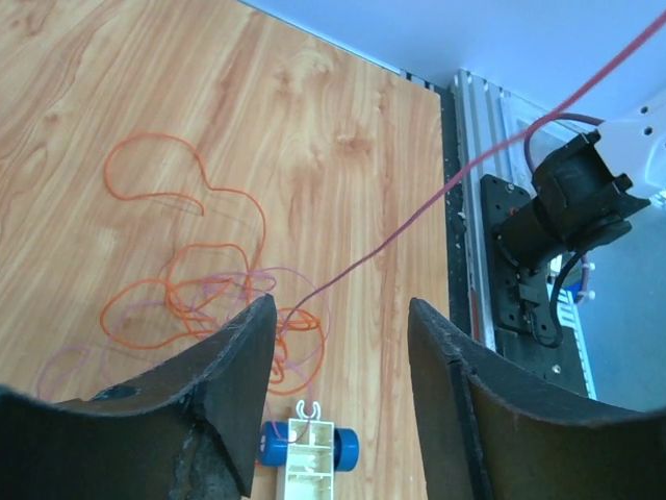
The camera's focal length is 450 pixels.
Looking through the camera, the spot at pixel (152, 452) is about 5.3cm away.
Looking through the camera, the spot at pixel (634, 302) is about 53.5cm away.
Looking through the camera, the spot at pixel (461, 74) is about 65.8cm away.
